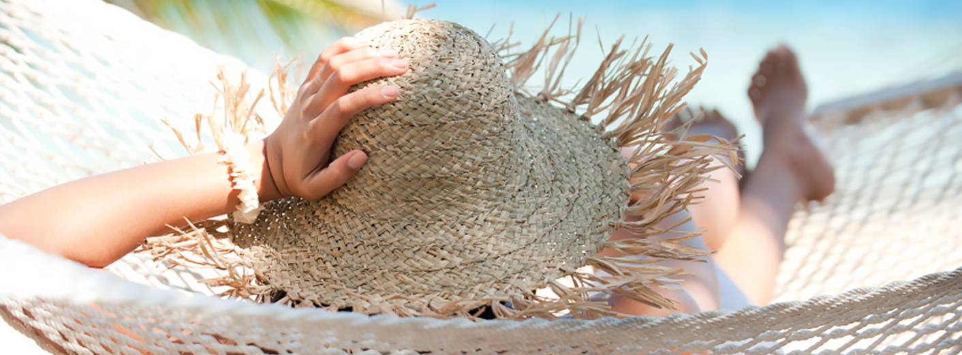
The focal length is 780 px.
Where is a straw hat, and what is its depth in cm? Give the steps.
Position in the image: (476, 193)
Edge pixels: (234, 250), (703, 154)
Size in the image = √((703 − 234)² + (250 − 154)²) = 479 px
Real size ≈ 36.6 cm
Distance = focal length × real size / size in the image = 780 × 36.6 / 479 = 59.6 cm
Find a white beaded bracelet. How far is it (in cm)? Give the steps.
Position in the image: (242, 177)
Edge pixels: (231, 132), (251, 222)
Size in the image = √((251 − 231)² + (222 − 132)²) = 92 px
Real size ≈ 7.4 cm
Distance = focal length × real size / size in the image = 780 × 7.4 / 92 = 62.7 cm
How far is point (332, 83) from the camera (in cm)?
56.7
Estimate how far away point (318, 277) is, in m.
0.590
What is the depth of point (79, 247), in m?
0.583
